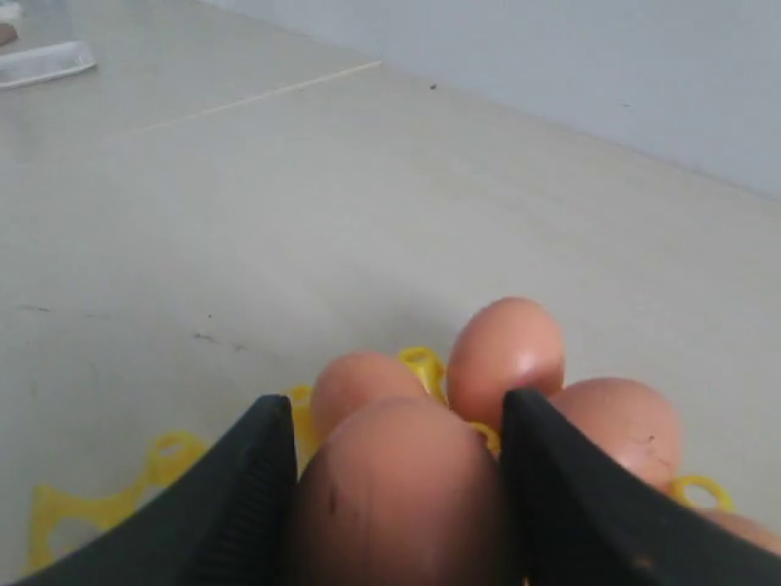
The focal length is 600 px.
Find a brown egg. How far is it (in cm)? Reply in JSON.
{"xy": [397, 501], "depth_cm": 9.0}
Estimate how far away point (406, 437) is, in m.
0.10
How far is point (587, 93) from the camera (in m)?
0.48
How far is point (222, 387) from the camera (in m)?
0.30
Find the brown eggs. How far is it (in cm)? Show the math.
Location: (505, 348)
Edge pixels: (448, 396), (558, 326)
Span in the image = √((558 − 448)² + (396 − 326)²) = 130 px
Real span ≈ 4.9 cm
Distance = focal length × real span ÷ span in the image = 600 × 4.9 ÷ 130 = 22.6 cm
